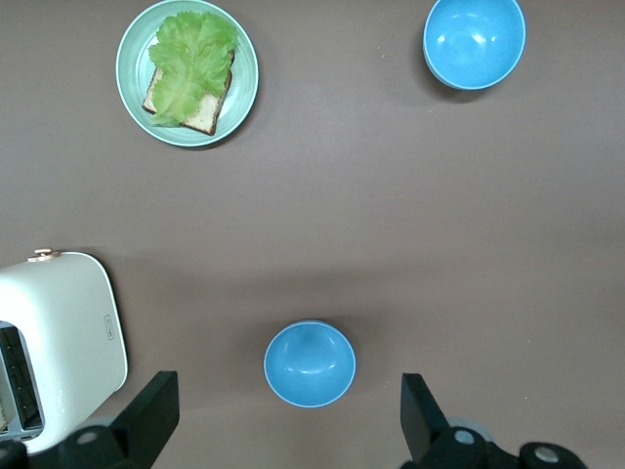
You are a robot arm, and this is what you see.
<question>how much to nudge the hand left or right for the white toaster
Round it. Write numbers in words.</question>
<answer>Left by thirty centimetres</answer>
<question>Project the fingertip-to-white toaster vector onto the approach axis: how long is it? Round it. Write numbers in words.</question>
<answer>Twenty-eight centimetres</answer>
